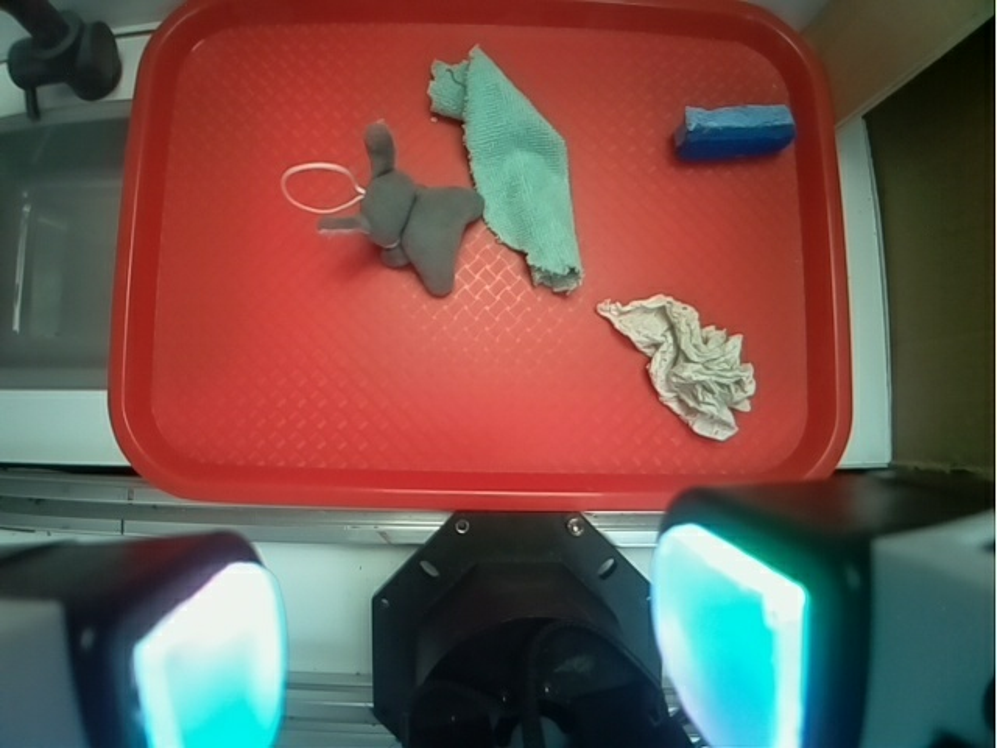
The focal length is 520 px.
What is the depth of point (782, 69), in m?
0.30
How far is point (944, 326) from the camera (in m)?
0.27
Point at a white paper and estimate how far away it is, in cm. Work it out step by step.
Pixel: (686, 360)
Opposite edges: (651, 380), (723, 330)
Size in the image = √((723 - 651)² + (380 - 330)²) = 88 px
Actual size ≈ 4.6 cm
Distance = focal length · actual size / size in the image = 520 · 4.6 / 88 = 27.2 cm
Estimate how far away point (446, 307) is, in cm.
29.3
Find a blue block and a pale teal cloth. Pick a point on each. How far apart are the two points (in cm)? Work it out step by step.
Blue block: at (734, 131), depth ≈ 28.1 cm
Pale teal cloth: at (524, 164), depth ≈ 29.0 cm
Offset across the image ≈ 12.0 cm
Depth offset = 29.0 - 28.1 = 0.9 cm
Total distance = √(offset across the image² + depth offset²) = √(12.0² + 0.9²) = 12.0 cm
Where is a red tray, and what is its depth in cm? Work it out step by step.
Pixel: (298, 390)
Opposite edges: (117, 254), (843, 254)
Size in the image = 843 - 117 = 726 px
Actual size ≈ 42.1 cm
Distance = focal length · actual size / size in the image = 520 · 42.1 / 726 = 30.2 cm
